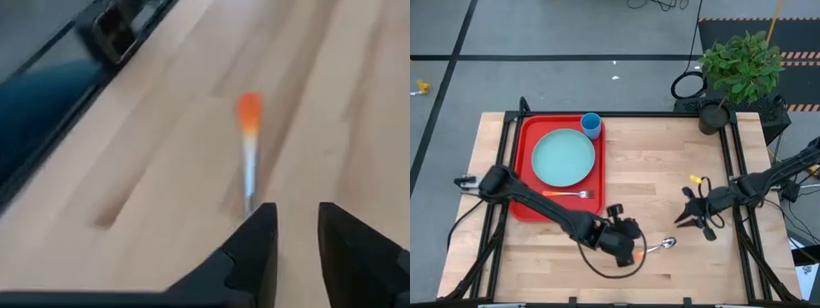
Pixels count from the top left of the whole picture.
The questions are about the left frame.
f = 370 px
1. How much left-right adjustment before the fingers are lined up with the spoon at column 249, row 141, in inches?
Looks like 0.7 in left.
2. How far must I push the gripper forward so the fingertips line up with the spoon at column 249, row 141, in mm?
152 mm.
